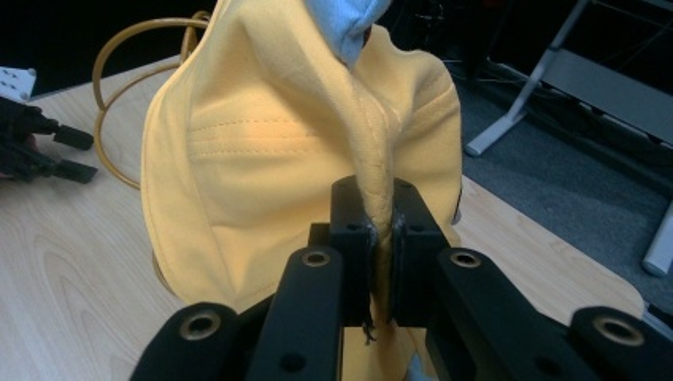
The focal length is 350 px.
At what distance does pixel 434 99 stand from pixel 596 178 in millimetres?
1712

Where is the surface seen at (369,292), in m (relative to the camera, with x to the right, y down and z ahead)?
(0.008, 0.024, 0.082)

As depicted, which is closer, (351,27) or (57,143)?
(351,27)

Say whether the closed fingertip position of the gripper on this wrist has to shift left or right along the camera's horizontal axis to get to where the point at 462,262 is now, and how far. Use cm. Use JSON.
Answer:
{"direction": "right", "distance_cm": 1.7}

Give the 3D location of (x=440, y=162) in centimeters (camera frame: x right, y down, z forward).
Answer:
(4.4, -1.1, 14.4)

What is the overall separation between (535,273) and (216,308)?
461mm

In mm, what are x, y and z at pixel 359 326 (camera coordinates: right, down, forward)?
(6, 33, 83)

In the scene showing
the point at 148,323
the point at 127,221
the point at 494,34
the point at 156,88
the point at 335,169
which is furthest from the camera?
the point at 494,34

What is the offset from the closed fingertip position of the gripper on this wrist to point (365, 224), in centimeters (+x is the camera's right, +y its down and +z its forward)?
(-0.2, 0.2, -3.0)

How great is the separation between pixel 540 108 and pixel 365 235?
1.970 metres

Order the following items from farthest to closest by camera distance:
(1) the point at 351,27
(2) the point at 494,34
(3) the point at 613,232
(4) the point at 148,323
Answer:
(2) the point at 494,34 > (3) the point at 613,232 > (4) the point at 148,323 > (1) the point at 351,27

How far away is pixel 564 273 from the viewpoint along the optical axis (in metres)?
0.431

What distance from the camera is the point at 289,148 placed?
0.130 meters

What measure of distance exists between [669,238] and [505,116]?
0.764 metres

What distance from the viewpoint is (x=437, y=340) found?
73mm

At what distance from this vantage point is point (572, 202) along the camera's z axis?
1.350 m

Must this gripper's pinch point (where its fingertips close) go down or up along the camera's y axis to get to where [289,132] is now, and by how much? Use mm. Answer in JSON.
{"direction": "up", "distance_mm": 28}

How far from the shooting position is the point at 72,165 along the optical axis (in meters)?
0.407

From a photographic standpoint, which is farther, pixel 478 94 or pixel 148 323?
pixel 478 94

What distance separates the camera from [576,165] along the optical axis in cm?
150.4

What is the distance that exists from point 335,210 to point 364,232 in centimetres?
1.3

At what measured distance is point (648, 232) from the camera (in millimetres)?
1301

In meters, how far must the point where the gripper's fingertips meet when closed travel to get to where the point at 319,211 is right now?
0.029

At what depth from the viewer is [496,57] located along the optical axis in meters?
1.844

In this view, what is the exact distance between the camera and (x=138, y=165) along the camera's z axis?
46.8 cm

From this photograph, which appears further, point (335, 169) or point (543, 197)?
point (543, 197)

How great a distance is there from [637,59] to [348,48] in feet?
5.607
